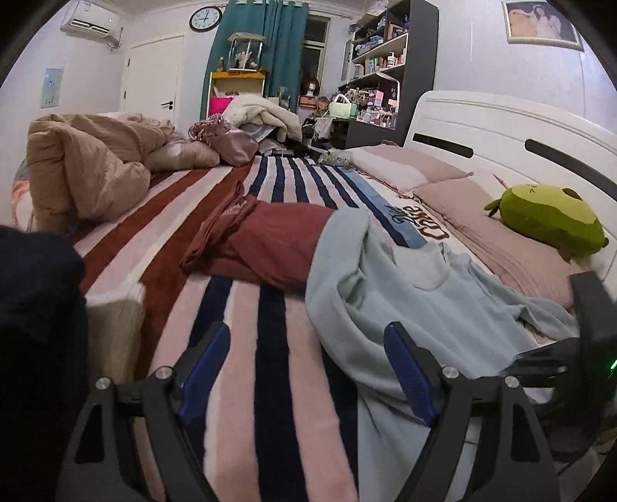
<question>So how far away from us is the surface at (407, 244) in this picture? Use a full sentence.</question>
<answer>Looking through the camera, the surface at (407, 244) is about 48.7 centimetres away.</answer>
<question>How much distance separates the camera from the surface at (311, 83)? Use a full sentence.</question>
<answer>The surface at (311, 83) lies at roughly 236.0 centimetres from the camera.</answer>
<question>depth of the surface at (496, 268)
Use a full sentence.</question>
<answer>From where the picture was taken, the surface at (496, 268) is about 40.6 centimetres away.</answer>
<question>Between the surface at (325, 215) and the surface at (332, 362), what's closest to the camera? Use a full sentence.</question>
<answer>Of the surface at (325, 215) and the surface at (332, 362), the lower depth value goes to the surface at (332, 362).</answer>
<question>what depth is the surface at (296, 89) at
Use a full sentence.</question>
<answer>The z-distance from the camera to the surface at (296, 89) is 225.6 centimetres.</answer>
